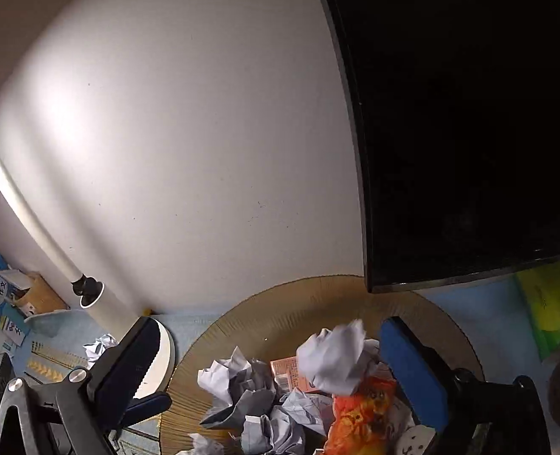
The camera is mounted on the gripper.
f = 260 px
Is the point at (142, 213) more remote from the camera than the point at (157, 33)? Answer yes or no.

Yes.

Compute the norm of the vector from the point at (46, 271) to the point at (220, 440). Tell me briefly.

Straight line: 48.9cm.

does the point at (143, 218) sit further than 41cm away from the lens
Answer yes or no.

No.

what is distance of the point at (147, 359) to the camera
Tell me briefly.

Around 8.7cm.

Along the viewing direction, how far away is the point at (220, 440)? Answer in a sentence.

Its depth is about 17.9cm.

